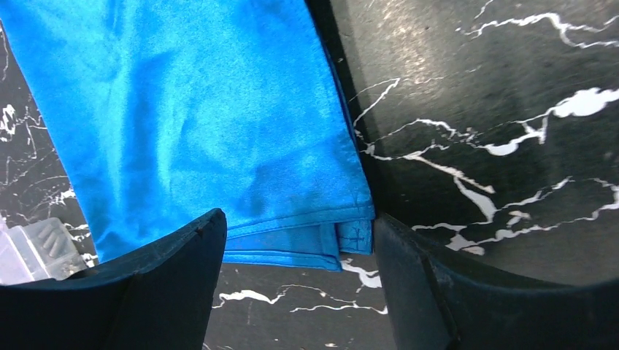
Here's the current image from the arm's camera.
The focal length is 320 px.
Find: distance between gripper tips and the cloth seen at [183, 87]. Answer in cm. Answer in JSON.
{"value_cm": 10.4}
